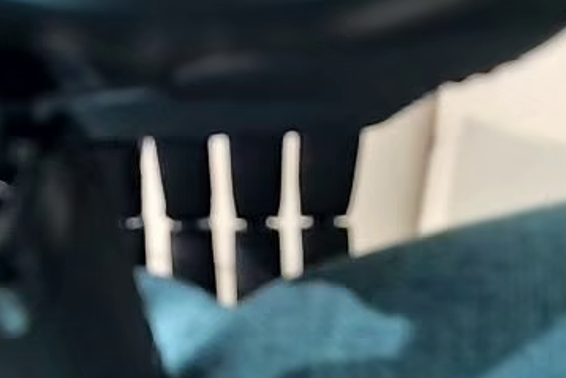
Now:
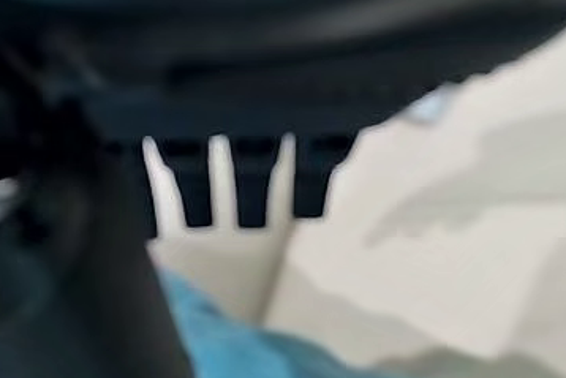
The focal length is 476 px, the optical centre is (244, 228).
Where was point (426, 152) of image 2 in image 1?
[549, 59]
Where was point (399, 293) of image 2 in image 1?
[540, 169]
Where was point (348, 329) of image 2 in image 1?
[505, 206]
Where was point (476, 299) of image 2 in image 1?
out of view
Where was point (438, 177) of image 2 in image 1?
[561, 76]
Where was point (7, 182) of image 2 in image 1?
on the gripper
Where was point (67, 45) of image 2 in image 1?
on the gripper
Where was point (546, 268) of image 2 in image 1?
out of view
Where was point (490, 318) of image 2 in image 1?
out of view
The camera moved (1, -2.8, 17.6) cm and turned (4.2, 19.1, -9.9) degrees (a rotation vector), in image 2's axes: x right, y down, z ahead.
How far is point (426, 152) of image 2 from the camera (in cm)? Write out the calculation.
Match in image 1: (549, 59)
Lens distortion: small
Without the rotation = (549, 59) rotated by (-4.2, -19.1, 9.9) degrees = (373, 152)
Disparity in x = 373 - 426 = -53 px
Pixels from centre = 373 - 244 = 129 px
Depth = (focal length * move right - pixels from centre * move ahead) / disparity = (476 * 1 - 129 * 17.6) / (-53) = (476 - 2270.4) / (-53) = -1794.4 / (-53) = 33.9 cm
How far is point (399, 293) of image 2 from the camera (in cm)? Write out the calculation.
Match in image 1: (540, 169)
Lens distortion: small
Without the rotation = (540, 169) rotated by (-4.2, -19.1, 9.9) degrees = (354, 242)
Disparity in y = 242 - 293 = -51 px
Pixels from centre = 242 - 228 = 14 px
Depth = (focal length * move down - pixels from centre * move ahead) / disparity = (476 * (-2.8) - 14 * 17.6) / (-51) = (-1332.8 - 246.4) / (-51) = -1579.2 / (-51) = 31.0 cm
